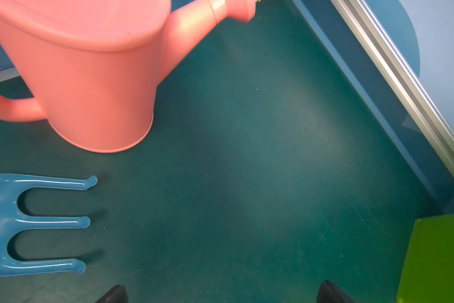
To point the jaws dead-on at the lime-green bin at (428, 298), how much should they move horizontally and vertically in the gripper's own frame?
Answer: right by 31.3 cm / down by 18.5 cm
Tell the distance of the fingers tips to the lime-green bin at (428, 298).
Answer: about 38.0 cm
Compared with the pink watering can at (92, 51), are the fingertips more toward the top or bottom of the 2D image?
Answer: bottom
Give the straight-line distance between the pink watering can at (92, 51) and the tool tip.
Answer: about 12.4 cm
